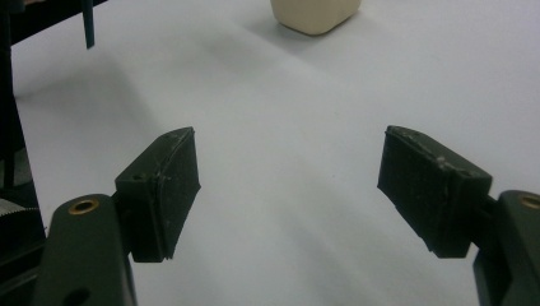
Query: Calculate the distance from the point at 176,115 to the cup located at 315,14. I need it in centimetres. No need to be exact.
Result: 17cm.
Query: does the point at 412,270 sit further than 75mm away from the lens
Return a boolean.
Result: True
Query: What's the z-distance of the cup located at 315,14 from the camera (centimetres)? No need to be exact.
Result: 28cm.
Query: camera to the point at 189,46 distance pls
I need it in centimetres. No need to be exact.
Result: 34cm.
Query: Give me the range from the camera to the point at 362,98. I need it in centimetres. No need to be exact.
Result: 23cm.
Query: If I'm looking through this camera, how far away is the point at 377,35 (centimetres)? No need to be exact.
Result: 28cm.
